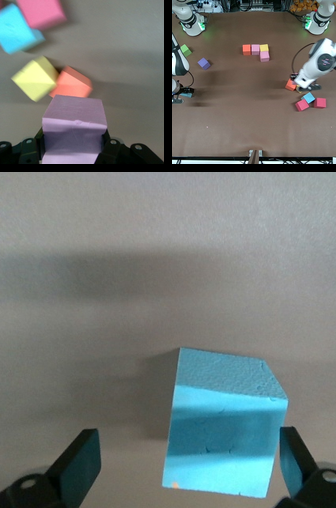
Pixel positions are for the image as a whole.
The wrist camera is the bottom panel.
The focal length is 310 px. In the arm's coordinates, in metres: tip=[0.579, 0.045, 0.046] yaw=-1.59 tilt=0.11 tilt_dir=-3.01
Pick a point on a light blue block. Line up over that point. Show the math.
Light blue block: at (225, 434)
Where the gripper would land: (190, 431)
Gap right in the picture ~ 0.019 m
Gap up in the picture ~ 0.002 m
Picture right, in the arm's axes = (cos(yaw), sin(yaw)) = (cos(-1.59), sin(-1.59)) = (-0.019, -1.000)
Picture up, in the arm's axes = (-sin(yaw), cos(yaw)) = (1.000, -0.019)
Move = gap right * picture right + gap up * picture up = 0.019 * (-0.019, -1.000) + 0.002 * (1.000, -0.019) = (0.002, -0.019) m
Target = tip + move = (0.579, 0.045) + (0.002, -0.019) = (0.581, 0.026) m
Distance to move = sqrt(0.002**2 + (-0.019)**2) = 0.019 m
Lined up before moving (within 0.02 m)? 0.019 < 0.02, so yes
